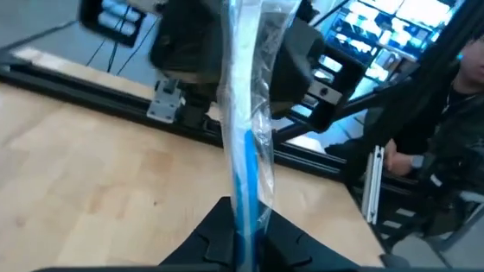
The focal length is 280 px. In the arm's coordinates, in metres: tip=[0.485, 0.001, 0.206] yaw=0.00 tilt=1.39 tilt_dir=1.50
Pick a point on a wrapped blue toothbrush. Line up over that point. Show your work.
Wrapped blue toothbrush: at (245, 148)
Spot straight below the gripper: (238, 206)
Gap right in the picture ≈ -0.009 m (as if seen from straight overhead; perspective puts the point's pixel right of the landing spot)
Gap up in the picture ≈ -0.009 m (as if seen from straight overhead; perspective puts the point's pixel above the landing spot)
Picture right, in the arm's axes = (cos(yaw), sin(yaw)) = (cos(0.00), sin(0.00)) = (1.000, 0.000)
Picture up, in the arm's axes = (-sin(yaw), cos(yaw)) = (0.000, 1.000)
Move = gap right * picture right + gap up * picture up = -0.009 * (1.000, 0.000) + (-0.009) * (0.000, 1.000) = (-0.009, -0.009) m
Target = tip + move = (0.485, 0.001) + (-0.009, -0.009) = (0.476, -0.008) m
Length of the move = sqrt((-0.009)^2 + (-0.009)^2) = 0.013 m
Lined up before the move (within 0.02 m)? 0.013 < 0.02, so yes
